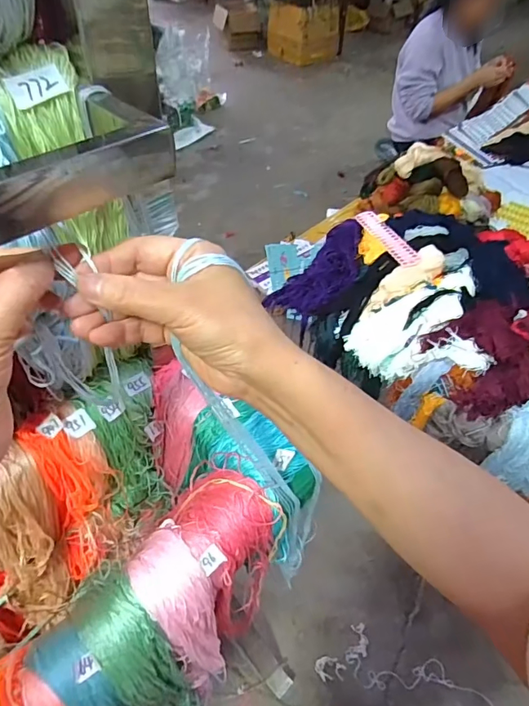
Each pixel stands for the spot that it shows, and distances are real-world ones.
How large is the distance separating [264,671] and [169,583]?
0.929 metres

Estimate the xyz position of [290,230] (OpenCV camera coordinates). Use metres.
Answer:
(0.120, -0.567, 2.210)

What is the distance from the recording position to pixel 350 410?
28.7cm

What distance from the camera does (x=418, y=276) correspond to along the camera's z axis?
115.0 centimetres

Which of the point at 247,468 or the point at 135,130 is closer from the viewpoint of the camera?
the point at 135,130

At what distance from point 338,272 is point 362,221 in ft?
0.641

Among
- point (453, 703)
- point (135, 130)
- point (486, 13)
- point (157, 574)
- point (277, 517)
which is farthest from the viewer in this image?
point (486, 13)

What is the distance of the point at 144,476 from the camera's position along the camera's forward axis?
529 mm

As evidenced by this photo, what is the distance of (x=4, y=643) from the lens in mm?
545

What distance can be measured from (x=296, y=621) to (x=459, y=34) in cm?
205.3

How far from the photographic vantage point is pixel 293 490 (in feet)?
1.464

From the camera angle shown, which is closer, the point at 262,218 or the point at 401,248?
the point at 401,248

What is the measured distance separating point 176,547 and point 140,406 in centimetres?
15.3

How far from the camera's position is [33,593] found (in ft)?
1.778

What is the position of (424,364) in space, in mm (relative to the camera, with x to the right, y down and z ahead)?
(344, 24, 1025)

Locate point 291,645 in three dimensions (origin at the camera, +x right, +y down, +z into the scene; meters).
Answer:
(0.066, 0.728, 1.182)

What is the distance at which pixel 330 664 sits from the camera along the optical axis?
116.4cm

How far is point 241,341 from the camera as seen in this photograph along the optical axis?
0.276m

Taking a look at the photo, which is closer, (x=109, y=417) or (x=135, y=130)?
(x=135, y=130)

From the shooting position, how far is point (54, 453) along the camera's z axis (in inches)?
17.91

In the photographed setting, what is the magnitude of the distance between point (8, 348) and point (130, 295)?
69 mm

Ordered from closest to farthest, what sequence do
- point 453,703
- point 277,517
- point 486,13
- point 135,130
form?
point 135,130
point 277,517
point 453,703
point 486,13

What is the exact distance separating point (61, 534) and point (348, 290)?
0.861 meters
